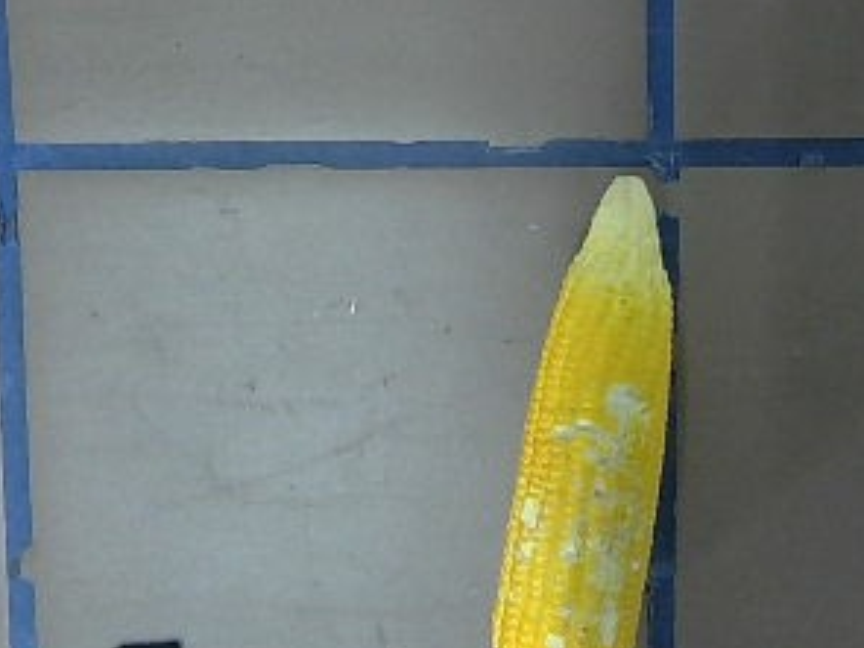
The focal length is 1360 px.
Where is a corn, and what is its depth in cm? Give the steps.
Position in the image: (578, 543)
Edge pixels: (525, 434), (661, 456)
Apparent size = √((661 − 525)² + (456 − 434)²) = 138 px
True size ≈ 4.7 cm
Distance from the camera = focal length × true size / apparent size = 1360 × 4.7 / 138 = 46.3 cm
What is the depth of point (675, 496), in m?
0.51
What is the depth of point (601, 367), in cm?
45.5
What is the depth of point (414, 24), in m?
0.49
